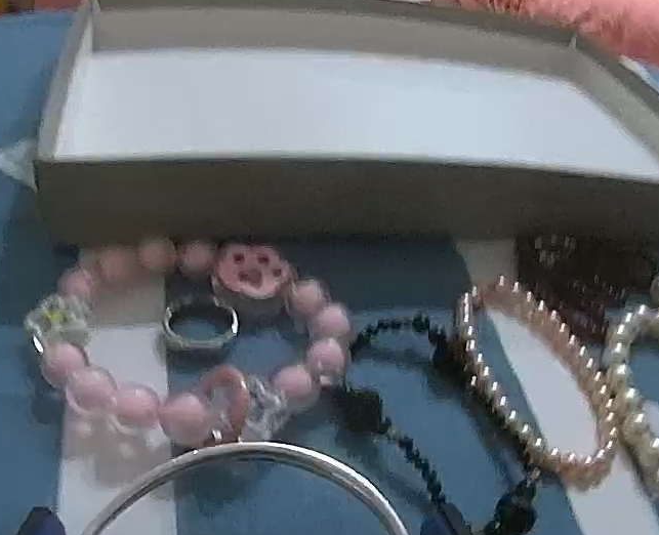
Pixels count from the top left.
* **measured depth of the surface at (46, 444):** 13.9 centimeters
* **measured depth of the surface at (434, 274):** 21.2 centimeters
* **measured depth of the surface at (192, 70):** 31.5 centimeters
